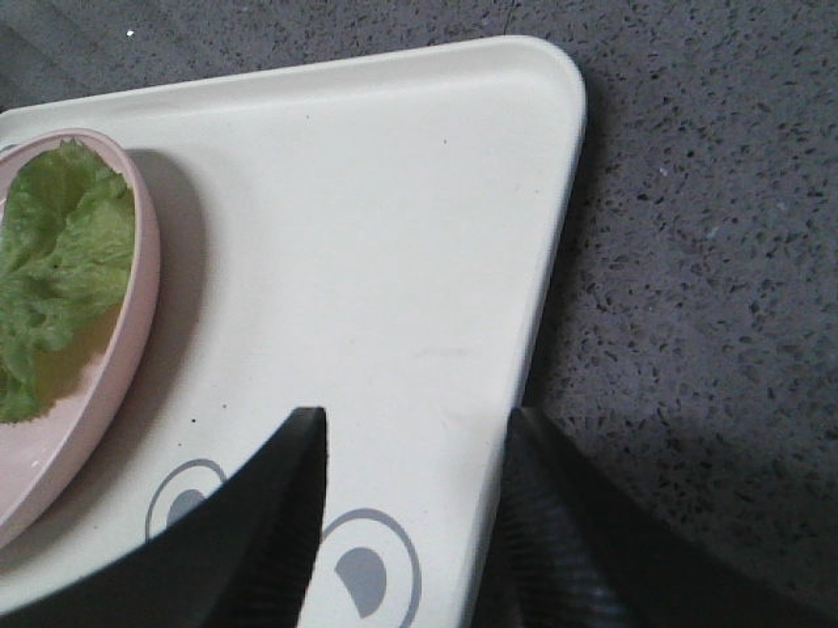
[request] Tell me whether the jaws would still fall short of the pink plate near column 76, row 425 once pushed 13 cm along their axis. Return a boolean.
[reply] false
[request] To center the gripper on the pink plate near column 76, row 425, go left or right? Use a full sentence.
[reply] To bring the tool in line with the pink plate near column 76, row 425, nudge it left.
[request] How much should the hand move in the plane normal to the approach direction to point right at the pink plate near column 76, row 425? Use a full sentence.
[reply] The alignment correction needed for the pink plate near column 76, row 425 in gripper coordinates is 11.0 cm left and 4.3 cm down.
